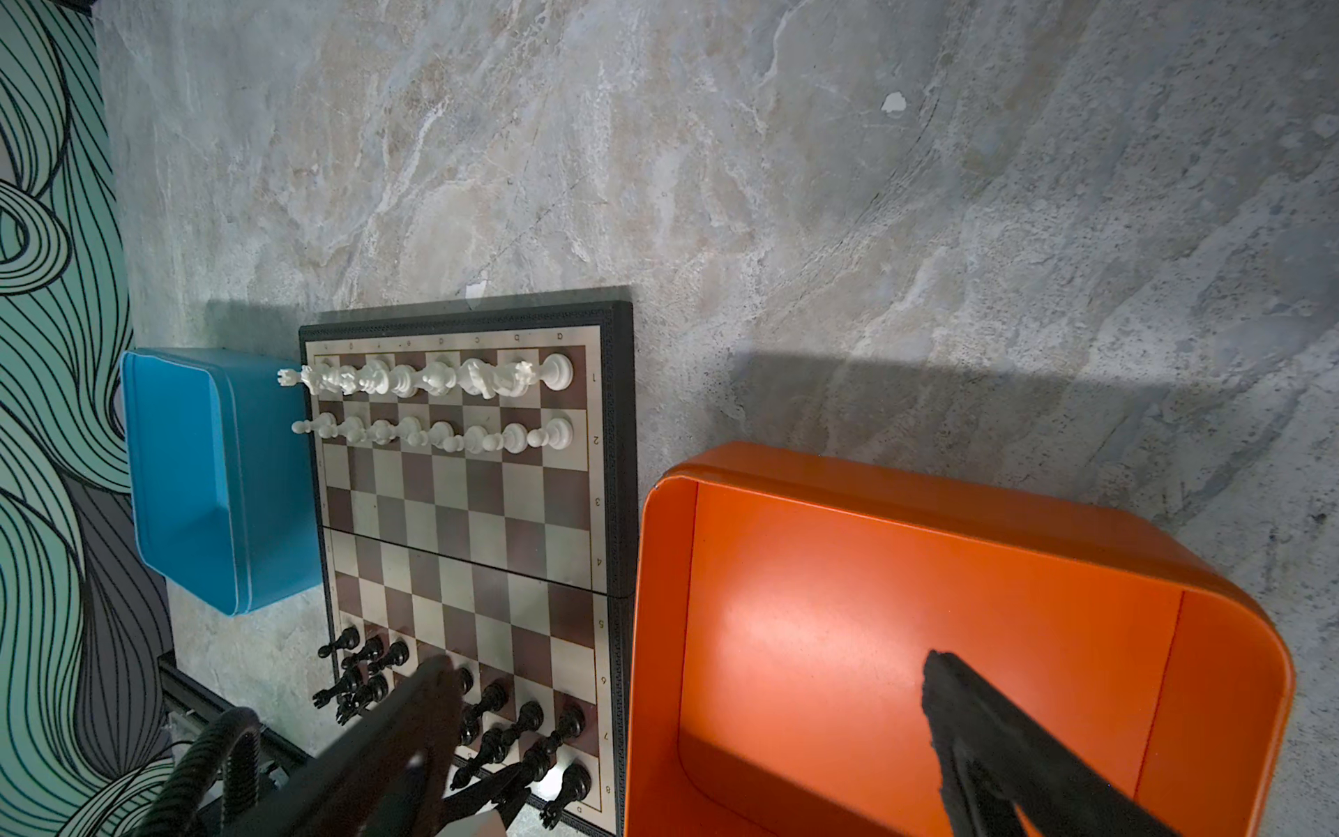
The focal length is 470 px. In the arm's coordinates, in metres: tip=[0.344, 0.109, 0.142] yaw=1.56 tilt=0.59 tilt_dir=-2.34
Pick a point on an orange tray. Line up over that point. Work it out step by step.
Orange tray: at (820, 568)
Where the gripper would land: (810, 509)
Offset right in the picture ≈ 0.004 m
Offset up in the picture ≈ -0.025 m
Picture right, in the arm's axes = (cos(yaw), sin(yaw)) = (cos(1.56), sin(1.56)) = (0.011, 1.000)
Picture up, in the arm's axes = (-sin(yaw), cos(yaw)) = (-1.000, 0.011)
Move = offset right * picture right + offset up * picture up = 0.004 * (0.011, 1.000) + (-0.025) * (-1.000, 0.011) = (0.025, 0.004) m
Goal = tip + move = (0.344, 0.109) + (0.025, 0.004) = (0.369, 0.113) m
Distance to move = sqrt(0.025^2 + 0.004^2) = 0.025 m
Lined up already (within 0.02 m)? 0.025 >= 0.02, so no
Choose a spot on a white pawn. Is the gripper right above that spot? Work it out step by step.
White pawn: at (555, 434)
Where the gripper would land: (810, 509)
Offset right in the picture ≈ -0.127 m
Offset up in the picture ≈ 0.028 m
Picture right, in the arm's axes = (cos(yaw), sin(yaw)) = (cos(1.56), sin(1.56)) = (0.011, 1.000)
Picture up, in the arm's axes = (-sin(yaw), cos(yaw)) = (-1.000, 0.011)
Move = offset right * picture right + offset up * picture up = -0.127 * (0.011, 1.000) + 0.028 * (-1.000, 0.011) = (-0.029, -0.127) m
Goal = tip + move = (0.344, 0.109) + (-0.029, -0.127) = (0.315, -0.018) m
Distance to move = sqrt((-0.029)^2 + (-0.127)^2) = 0.130 m
Lined up (within 0.02 m)? 0.130 >= 0.02, so no
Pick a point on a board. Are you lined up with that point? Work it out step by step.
Board: at (476, 550)
Where the gripper would land: (810, 509)
Offset right in the picture ≈ -0.204 m
Offset up in the picture ≈ -0.045 m
Picture right, in the arm's axes = (cos(yaw), sin(yaw)) = (cos(1.56), sin(1.56)) = (0.011, 1.000)
Picture up, in the arm's axes = (-sin(yaw), cos(yaw)) = (-1.000, 0.011)
Move = offset right * picture right + offset up * picture up = -0.204 * (0.011, 1.000) + (-0.045) * (-1.000, 0.011) = (0.043, -0.204) m
Goal = tip + move = (0.344, 0.109) + (0.043, -0.204) = (0.387, -0.095) m
Distance to move = sqrt(0.043^2 + (-0.204)^2) = 0.208 m
Lined up (within 0.02 m)? 0.208 >= 0.02, so no
